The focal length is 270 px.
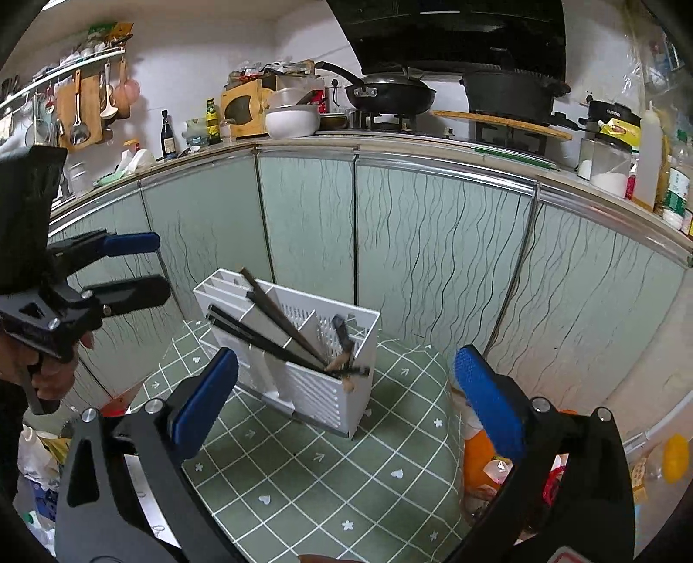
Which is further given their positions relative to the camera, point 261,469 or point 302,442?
point 302,442

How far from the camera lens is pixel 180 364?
0.428 metres

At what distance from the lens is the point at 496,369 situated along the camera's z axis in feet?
2.082

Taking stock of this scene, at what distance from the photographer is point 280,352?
0.842 feet

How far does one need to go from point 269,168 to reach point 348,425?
0.869m

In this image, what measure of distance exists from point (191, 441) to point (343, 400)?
0.211 metres

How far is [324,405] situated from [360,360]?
8.5 cm

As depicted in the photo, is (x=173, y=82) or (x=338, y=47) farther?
(x=338, y=47)

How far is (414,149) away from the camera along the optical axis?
54.2 centimetres

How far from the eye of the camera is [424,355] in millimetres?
470

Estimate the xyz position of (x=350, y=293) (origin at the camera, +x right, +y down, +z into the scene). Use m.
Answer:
(0.013, 0.039, 0.910)

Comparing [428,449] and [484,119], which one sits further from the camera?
[484,119]

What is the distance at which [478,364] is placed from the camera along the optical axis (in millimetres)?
93

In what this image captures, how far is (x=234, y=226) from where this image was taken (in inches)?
37.03

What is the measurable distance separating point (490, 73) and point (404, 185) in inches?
17.46

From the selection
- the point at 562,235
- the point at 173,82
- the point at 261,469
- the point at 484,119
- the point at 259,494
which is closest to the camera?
the point at 259,494

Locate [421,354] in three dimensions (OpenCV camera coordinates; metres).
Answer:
(0.138, 0.136, 0.470)

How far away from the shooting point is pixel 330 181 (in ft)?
2.422

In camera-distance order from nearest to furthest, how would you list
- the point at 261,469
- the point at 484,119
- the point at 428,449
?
the point at 261,469 < the point at 428,449 < the point at 484,119

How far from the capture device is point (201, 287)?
332mm

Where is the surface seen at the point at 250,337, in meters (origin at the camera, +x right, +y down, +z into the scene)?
(-0.089, 0.052, 0.233)

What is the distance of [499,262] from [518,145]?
1.402ft

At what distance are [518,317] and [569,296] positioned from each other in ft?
0.461
